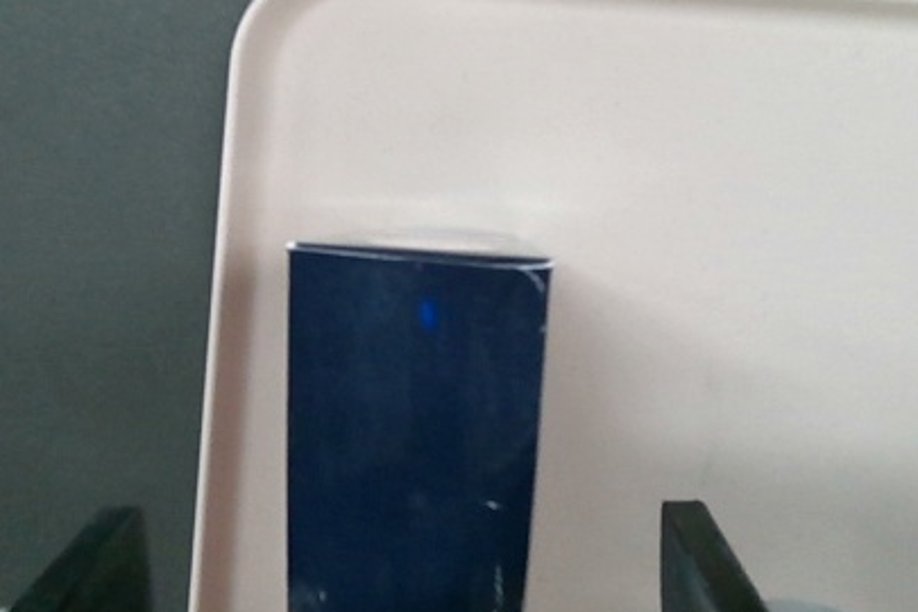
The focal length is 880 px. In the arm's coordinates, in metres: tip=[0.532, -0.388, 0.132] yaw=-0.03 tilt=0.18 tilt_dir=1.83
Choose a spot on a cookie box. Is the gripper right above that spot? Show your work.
Cookie box: at (413, 481)
Going straight down, the gripper lands at: (416, 453)
Gap right in the image ≈ -0.001 m
Gap up in the image ≈ -0.006 m
Image right, in the arm's axes = (cos(yaw), sin(yaw)) = (cos(-0.03), sin(-0.03)) = (1.000, -0.030)
Image up, in the arm's axes = (-sin(yaw), cos(yaw)) = (0.030, 1.000)
Move = gap right × image right + gap up × image up = -0.001 × (1.000, -0.030) + (-0.006) × (0.030, 1.000) = (-0.001, -0.006) m
Goal = tip + move = (0.532, -0.388) + (-0.001, -0.006) = (0.531, -0.394) m
Length of the move = √((-0.001)² + (-0.006)²) = 0.006 m
Lined up (within 0.02 m)? 0.006 < 0.02, so yes
